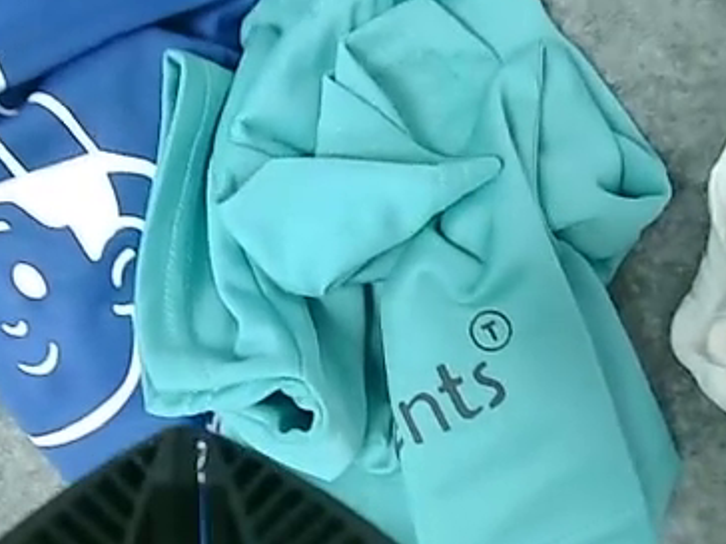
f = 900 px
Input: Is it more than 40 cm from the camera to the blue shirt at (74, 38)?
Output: no
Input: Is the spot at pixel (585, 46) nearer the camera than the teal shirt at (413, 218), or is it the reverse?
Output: teal shirt at (413, 218)
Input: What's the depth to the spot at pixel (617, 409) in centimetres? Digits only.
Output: 26.5
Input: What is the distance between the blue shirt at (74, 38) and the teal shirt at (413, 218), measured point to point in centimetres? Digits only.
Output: 11.0
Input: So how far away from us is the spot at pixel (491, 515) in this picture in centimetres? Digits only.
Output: 25.9
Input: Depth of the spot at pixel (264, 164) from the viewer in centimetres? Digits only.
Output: 25.3
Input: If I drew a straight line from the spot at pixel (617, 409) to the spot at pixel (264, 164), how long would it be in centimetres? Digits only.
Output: 12.2
